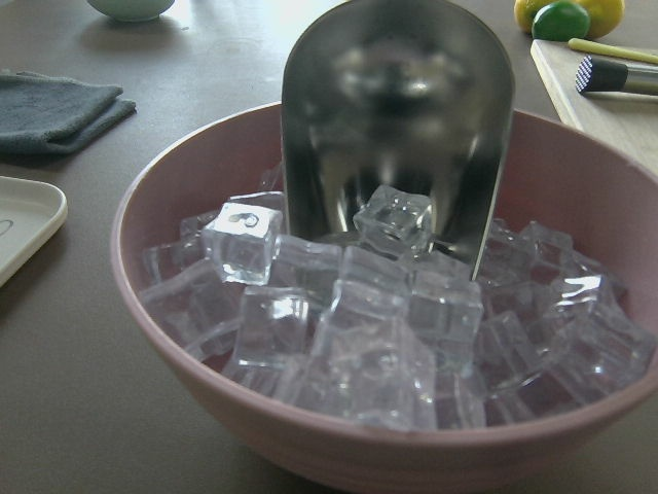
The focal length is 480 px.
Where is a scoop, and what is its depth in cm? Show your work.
Location: (396, 97)
Opposite edges: (282, 99), (506, 149)
Span in the image = sqrt((506 - 282)^2 + (149 - 99)^2) = 230 px
Real span ≈ 9.9 cm
Depth = focal length * real span / span in the image = 480 * 9.9 / 230 = 20.7 cm
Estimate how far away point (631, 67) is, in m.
0.433
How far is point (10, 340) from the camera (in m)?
0.239
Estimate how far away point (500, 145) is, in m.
0.205
